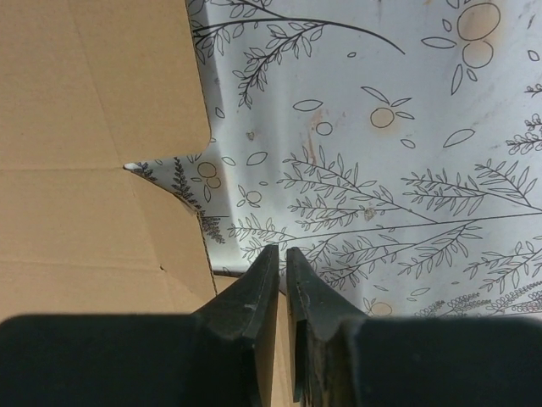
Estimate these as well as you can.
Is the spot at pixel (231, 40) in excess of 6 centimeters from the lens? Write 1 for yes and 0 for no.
1
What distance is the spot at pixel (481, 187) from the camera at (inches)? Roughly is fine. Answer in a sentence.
The camera is separated from the spot at pixel (481, 187) by 6 inches.
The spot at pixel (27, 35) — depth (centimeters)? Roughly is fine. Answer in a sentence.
In this image, the depth of the spot at pixel (27, 35) is roughly 16 centimeters.
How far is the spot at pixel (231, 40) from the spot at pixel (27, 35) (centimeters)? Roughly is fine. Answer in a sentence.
The segment joining the spot at pixel (231, 40) and the spot at pixel (27, 35) has a length of 9 centimeters.
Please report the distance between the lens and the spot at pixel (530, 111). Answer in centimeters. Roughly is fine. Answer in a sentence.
The range from the camera to the spot at pixel (530, 111) is 12 centimeters.
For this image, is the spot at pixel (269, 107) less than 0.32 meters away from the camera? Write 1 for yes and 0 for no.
1
